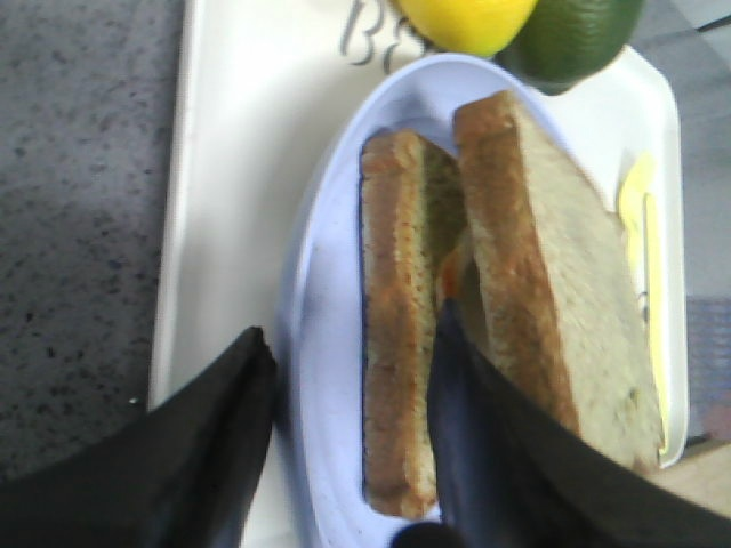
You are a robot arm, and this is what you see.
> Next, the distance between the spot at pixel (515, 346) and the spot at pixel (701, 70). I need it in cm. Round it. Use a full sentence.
The spot at pixel (515, 346) and the spot at pixel (701, 70) sit about 52 centimetres from each other.
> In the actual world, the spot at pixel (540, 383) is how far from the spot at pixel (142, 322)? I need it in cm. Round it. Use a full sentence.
The actual distance between the spot at pixel (540, 383) and the spot at pixel (142, 322) is close to 11 centimetres.
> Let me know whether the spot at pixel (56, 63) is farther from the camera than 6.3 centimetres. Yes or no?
yes
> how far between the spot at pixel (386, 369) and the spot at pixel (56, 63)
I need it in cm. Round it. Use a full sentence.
The distance separating the spot at pixel (386, 369) and the spot at pixel (56, 63) is roughly 12 centimetres.
